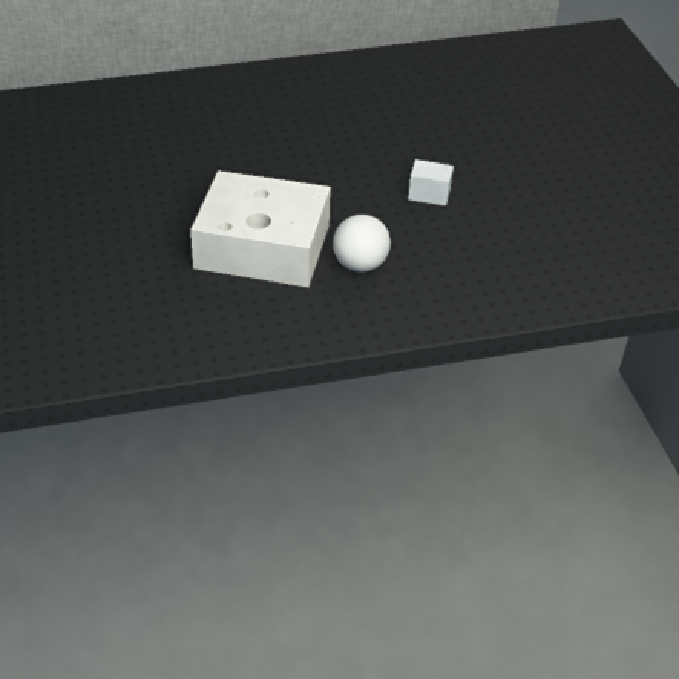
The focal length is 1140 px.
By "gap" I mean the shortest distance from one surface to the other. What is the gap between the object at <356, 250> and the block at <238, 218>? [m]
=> 0.015 metres.
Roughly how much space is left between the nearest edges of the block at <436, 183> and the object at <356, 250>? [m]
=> 0.091 metres.
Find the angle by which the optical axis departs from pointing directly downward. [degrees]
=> 45°.
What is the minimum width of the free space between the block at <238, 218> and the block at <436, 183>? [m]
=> 0.097 metres.
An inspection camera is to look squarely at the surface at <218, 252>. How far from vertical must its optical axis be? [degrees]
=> 90°.
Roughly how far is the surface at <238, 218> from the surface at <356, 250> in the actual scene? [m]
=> 0.121 metres.
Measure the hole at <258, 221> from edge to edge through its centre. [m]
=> 0.025 metres.
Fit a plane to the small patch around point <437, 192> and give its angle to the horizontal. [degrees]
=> 90°.
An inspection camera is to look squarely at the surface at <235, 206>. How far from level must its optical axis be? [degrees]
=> 90°.
